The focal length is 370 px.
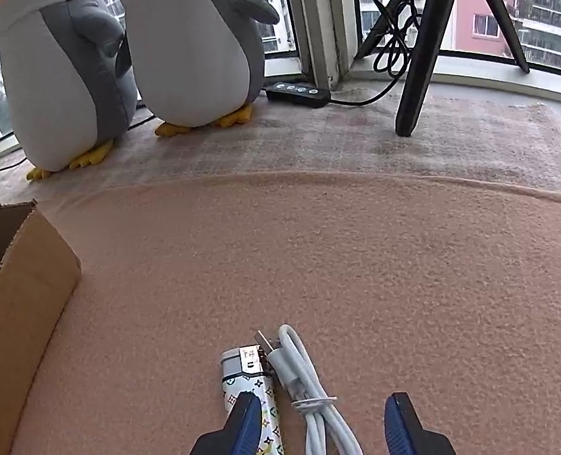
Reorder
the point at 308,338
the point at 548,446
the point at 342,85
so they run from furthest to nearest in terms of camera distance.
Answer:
the point at 342,85 > the point at 308,338 > the point at 548,446

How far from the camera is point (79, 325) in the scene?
20.8 cm

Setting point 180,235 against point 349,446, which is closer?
point 349,446

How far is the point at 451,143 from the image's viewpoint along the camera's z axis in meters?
0.27

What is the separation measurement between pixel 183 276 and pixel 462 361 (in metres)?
0.16

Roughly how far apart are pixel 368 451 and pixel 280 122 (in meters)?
0.28

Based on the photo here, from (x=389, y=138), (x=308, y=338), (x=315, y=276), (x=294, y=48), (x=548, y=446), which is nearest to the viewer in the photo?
(x=548, y=446)

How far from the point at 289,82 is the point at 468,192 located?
0.24 metres

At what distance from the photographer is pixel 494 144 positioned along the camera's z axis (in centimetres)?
25.5

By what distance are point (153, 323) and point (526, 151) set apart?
0.973 feet

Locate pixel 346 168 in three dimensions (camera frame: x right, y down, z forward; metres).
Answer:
(0.046, -0.043, 0.260)

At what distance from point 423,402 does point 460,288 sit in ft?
0.21

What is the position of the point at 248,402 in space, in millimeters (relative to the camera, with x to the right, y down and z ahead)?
(-10, 52, 101)

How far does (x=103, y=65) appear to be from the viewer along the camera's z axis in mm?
340

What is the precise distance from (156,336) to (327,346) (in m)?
0.10

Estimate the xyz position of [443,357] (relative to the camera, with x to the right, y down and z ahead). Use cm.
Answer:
(7.3, 5.6, 14.5)

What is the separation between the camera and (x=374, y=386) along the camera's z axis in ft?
0.47

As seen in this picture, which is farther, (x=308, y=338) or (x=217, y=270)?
(x=217, y=270)

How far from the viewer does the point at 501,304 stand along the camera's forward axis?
0.16m

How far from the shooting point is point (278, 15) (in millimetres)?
278

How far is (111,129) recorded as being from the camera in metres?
0.37

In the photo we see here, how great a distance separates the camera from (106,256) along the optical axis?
248 millimetres

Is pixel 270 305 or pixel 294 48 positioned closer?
pixel 270 305
